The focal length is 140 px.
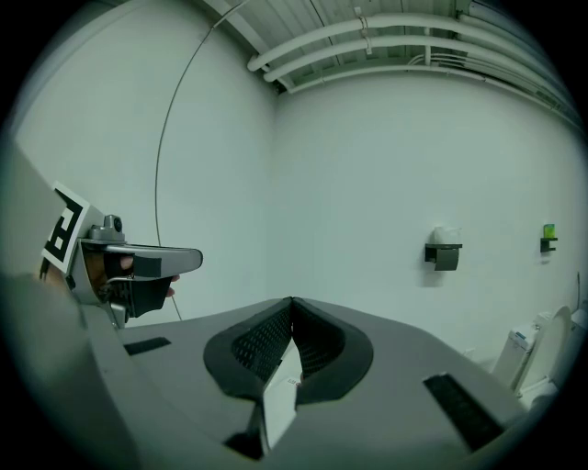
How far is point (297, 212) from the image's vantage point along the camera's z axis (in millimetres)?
968

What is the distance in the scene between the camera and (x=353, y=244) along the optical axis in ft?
2.58

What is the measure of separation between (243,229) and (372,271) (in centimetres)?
80.8

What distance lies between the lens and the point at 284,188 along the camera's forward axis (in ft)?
3.37

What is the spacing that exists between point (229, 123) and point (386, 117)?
1.02 m

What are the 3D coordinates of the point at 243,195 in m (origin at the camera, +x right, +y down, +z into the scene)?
(-0.318, -0.218, 0.822)

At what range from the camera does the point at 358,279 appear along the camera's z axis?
0.76 m

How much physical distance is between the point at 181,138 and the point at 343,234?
0.99 m

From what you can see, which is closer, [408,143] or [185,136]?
[185,136]

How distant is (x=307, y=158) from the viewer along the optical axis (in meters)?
0.95

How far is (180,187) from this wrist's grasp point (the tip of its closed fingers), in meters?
0.66

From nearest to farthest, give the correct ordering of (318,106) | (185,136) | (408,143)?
(185,136)
(408,143)
(318,106)

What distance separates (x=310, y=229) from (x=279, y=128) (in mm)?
953

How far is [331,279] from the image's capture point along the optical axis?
0.84 metres

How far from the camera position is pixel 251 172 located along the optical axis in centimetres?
87.8

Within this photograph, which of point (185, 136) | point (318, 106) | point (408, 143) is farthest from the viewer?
point (318, 106)

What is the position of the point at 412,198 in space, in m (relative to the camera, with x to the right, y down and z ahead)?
(0.664, -0.181, 0.630)

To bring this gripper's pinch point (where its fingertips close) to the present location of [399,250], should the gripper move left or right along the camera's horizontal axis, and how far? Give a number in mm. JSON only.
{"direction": "right", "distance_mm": 589}

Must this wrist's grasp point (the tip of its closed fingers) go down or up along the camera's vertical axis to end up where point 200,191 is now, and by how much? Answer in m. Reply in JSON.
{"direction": "up", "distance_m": 0.242}

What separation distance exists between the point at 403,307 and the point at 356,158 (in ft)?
3.13

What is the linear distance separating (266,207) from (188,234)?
592 millimetres

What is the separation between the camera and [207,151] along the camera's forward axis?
585mm

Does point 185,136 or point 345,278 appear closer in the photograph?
point 185,136

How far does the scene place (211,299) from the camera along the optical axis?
1.998 feet

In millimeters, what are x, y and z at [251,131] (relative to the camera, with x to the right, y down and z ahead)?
(-307, -712, 849)

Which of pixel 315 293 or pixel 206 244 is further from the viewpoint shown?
pixel 315 293

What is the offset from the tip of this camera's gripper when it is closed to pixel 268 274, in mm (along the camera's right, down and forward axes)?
(-195, 287, 956)
